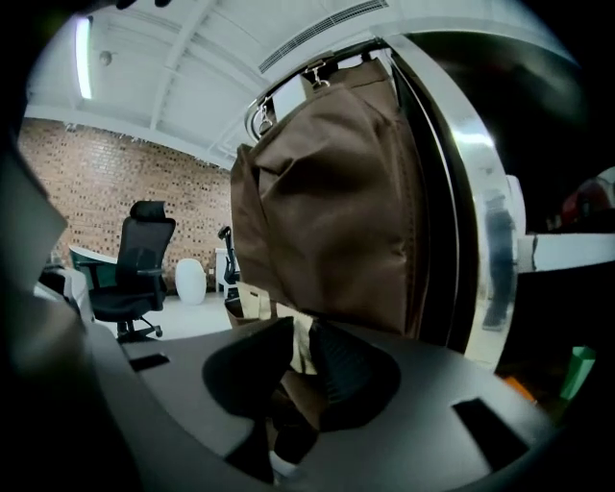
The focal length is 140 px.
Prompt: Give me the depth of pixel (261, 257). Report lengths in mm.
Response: 174 mm

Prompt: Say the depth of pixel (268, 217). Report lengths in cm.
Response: 12.0 cm

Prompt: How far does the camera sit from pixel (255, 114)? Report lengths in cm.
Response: 22.7 cm

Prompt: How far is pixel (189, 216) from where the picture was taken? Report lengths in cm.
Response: 202.1 cm

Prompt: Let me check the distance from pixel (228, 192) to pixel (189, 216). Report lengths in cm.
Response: 86.4 cm

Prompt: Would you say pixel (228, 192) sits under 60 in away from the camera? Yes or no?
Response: no

